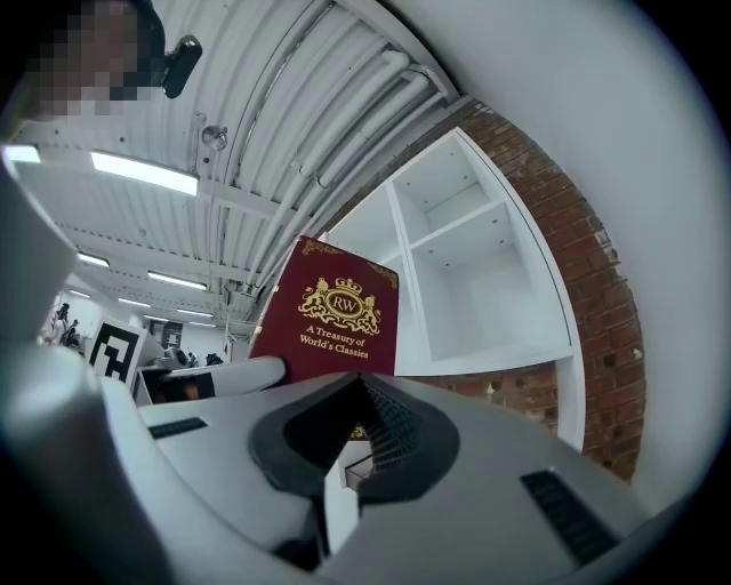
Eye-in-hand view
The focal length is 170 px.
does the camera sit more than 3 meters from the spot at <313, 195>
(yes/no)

No.

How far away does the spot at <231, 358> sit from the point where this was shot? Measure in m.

Around 2.09 meters.

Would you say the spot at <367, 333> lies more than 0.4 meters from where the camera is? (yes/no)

No.

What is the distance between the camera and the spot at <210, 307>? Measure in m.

Around 3.68 meters.

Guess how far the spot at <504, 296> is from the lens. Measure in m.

Around 0.45 meters.

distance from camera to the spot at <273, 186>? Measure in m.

Around 1.51 meters.

